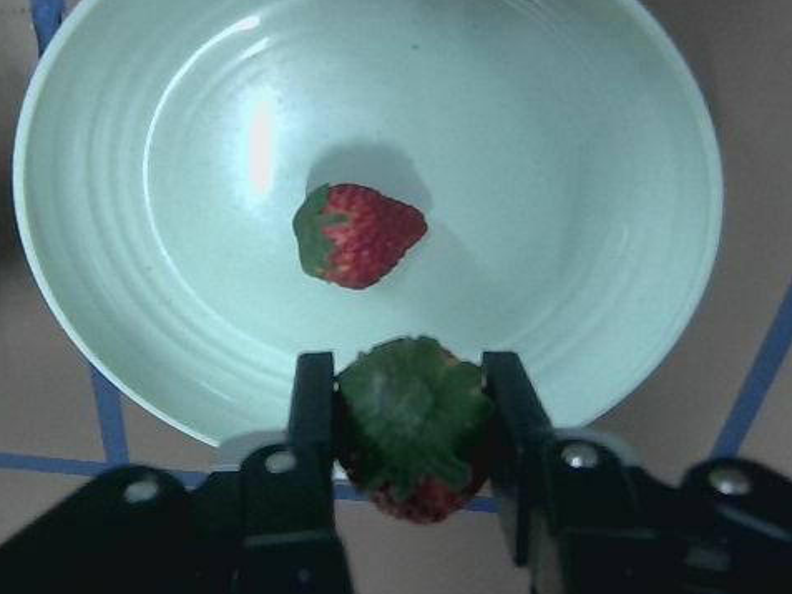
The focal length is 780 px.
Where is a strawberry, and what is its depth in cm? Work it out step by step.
Pixel: (354, 231)
Edge pixels: (298, 212), (401, 258)
Apparent span = sqrt((401 - 298)^2 + (258 - 212)^2) = 113 px
True span ≈ 3.3 cm
Distance = focal length * true span / apparent span = 780 * 3.3 / 113 = 22.8 cm
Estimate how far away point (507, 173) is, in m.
0.23
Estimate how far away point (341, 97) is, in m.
0.22
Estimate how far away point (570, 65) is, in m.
0.20
